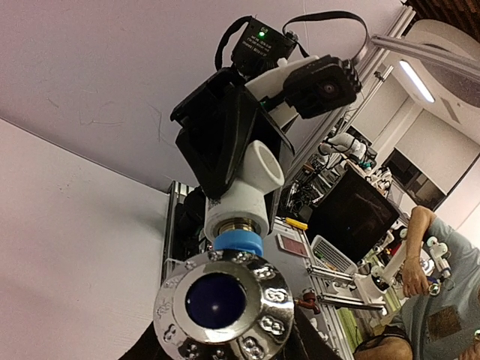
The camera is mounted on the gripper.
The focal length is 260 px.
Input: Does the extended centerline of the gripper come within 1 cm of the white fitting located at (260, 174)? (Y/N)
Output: N.
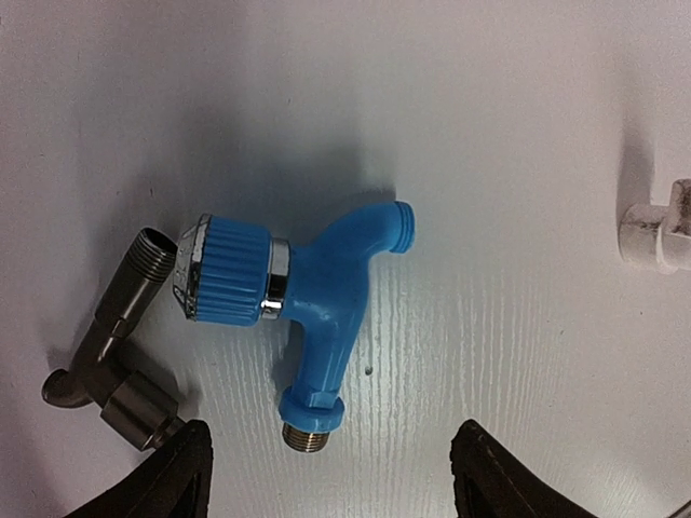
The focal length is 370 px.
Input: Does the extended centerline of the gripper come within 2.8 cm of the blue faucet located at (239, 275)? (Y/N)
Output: N.
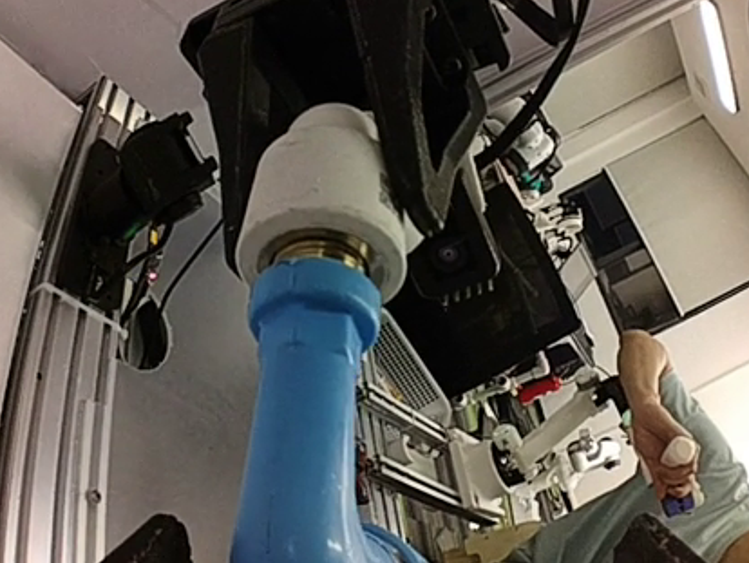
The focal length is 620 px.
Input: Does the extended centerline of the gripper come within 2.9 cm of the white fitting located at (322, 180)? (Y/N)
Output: N.
